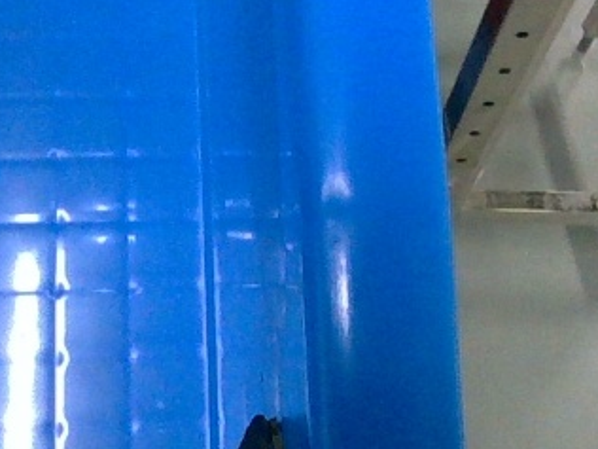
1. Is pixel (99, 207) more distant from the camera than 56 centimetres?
No
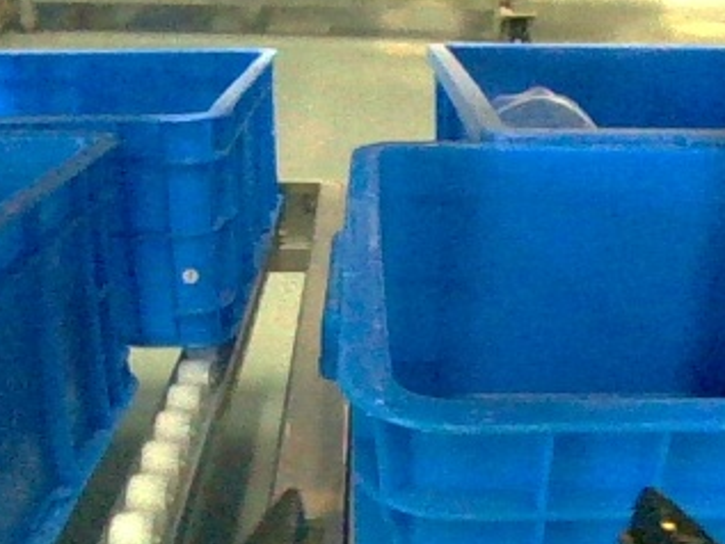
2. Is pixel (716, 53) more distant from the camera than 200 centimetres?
No
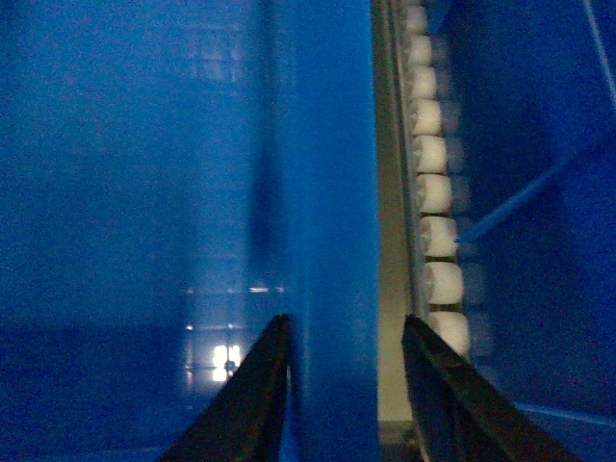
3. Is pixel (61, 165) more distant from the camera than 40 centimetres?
No
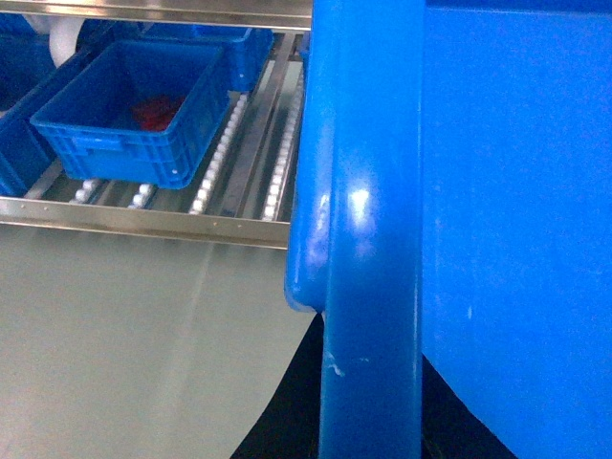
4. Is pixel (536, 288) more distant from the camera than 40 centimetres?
No
